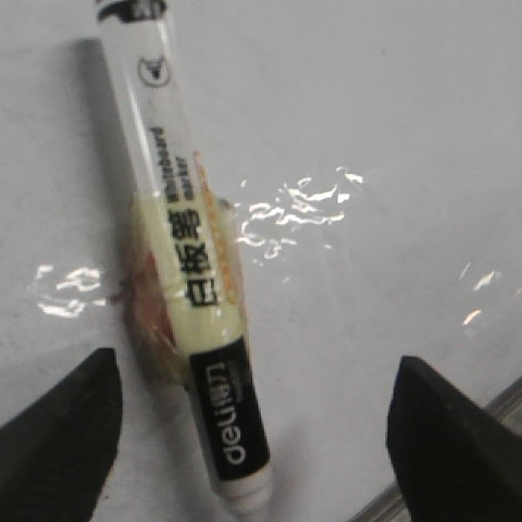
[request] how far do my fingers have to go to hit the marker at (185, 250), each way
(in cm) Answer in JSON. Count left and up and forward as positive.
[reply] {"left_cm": 1.5, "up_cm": 2.9, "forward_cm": 1.0}
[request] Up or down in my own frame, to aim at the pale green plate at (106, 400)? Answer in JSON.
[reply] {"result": null}
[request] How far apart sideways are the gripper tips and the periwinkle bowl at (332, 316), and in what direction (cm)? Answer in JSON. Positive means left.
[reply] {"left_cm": null}
